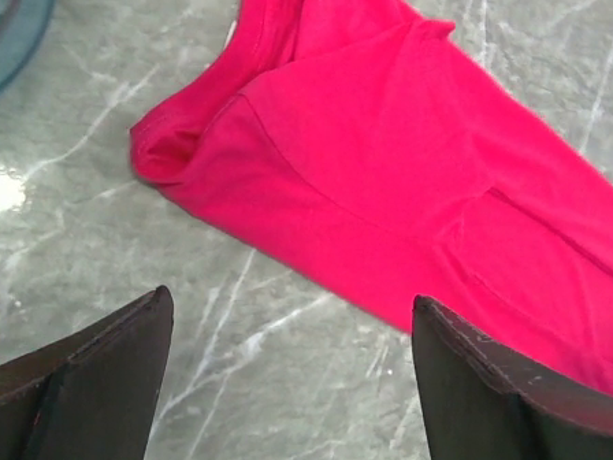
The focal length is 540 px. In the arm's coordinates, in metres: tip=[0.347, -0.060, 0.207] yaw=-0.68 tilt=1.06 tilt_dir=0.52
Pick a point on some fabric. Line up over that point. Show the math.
Fabric: pixel (342, 141)
Spot straight below the gripper: (123, 287)
Gap right in the picture ≈ 0.143 m
Gap up in the picture ≈ 0.104 m
Picture right, in the arm's axes = (cos(yaw), sin(yaw)) = (cos(-0.68), sin(-0.68)) = (0.778, -0.629)
Picture up, in the arm's axes = (-sin(yaw), cos(yaw)) = (0.629, 0.778)
Move = gap right · picture right + gap up · picture up = 0.143 · (0.778, -0.629) + 0.104 · (0.629, 0.778) = (0.177, -0.009) m
New position = tip + move = (0.347, -0.060) + (0.177, -0.009) = (0.524, -0.069) m
Length of the move = √(0.177² + (-0.009)²) = 0.177 m
Lined up before moving (within 0.02 m)? 0.177 ≥ 0.02, so no
